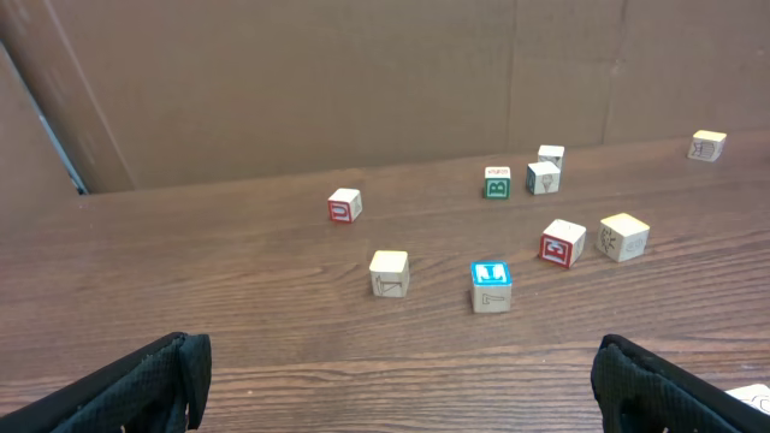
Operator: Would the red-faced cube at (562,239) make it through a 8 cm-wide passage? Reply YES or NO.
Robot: YES
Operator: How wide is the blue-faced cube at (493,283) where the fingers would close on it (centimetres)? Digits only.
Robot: 3.0
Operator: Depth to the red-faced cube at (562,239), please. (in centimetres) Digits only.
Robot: 35.1
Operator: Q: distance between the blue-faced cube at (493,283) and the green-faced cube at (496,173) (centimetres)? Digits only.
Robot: 20.3
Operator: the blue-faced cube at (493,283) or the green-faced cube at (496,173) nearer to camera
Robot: blue-faced cube
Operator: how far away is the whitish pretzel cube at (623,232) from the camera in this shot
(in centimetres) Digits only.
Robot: 35.0
